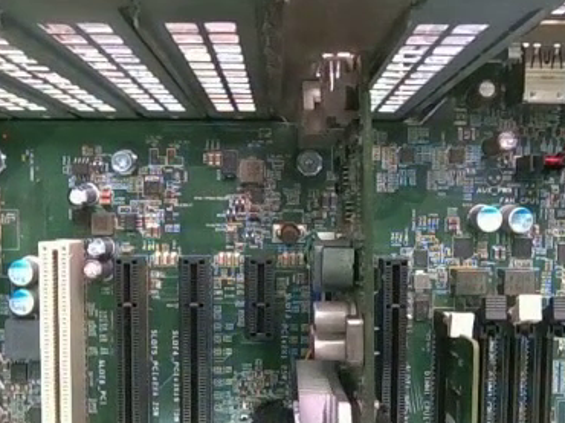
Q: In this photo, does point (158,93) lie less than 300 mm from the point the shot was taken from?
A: yes
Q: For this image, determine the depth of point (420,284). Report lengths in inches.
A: It's about 7.5 in away.
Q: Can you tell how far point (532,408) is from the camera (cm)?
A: Somewhere near 18.8 cm.
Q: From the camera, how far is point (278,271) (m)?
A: Point (278,271) sits about 0.192 m away.
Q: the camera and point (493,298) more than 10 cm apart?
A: yes
